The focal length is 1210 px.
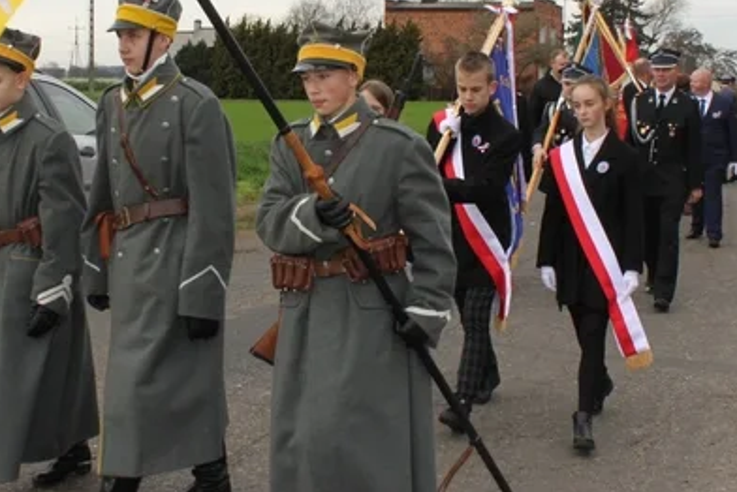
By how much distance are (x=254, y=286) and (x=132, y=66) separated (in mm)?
5775

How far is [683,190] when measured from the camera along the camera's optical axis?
9962mm

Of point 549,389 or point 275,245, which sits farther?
point 549,389

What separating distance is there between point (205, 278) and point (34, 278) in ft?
2.60

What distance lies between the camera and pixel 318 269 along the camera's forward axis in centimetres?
401

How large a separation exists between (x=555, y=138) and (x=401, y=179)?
443cm

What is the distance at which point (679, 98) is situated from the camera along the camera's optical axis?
10.3 m

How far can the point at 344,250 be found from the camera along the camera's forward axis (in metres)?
3.95

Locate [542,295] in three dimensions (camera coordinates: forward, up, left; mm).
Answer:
(9840, -394, -1395)

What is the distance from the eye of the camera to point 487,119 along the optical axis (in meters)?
6.35

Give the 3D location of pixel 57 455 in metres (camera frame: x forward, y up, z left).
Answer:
(5.00, -0.86, 1.29)

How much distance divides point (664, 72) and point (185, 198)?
669cm

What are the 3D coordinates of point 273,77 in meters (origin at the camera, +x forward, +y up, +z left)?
(66.44, 9.36, 5.28)

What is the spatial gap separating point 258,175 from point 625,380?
14.5m

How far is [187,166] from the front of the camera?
4458mm

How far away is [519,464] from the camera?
5.54m

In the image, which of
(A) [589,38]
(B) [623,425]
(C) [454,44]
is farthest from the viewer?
(C) [454,44]

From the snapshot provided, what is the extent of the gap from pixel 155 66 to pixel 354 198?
3.56 feet

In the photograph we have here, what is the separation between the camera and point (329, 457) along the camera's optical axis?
3.91 metres

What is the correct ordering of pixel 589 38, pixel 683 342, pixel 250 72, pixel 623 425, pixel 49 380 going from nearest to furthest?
pixel 250 72 < pixel 49 380 < pixel 623 425 < pixel 683 342 < pixel 589 38

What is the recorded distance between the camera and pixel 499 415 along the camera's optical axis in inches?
250

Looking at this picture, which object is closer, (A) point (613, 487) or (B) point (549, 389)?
(A) point (613, 487)

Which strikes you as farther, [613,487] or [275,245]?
[613,487]
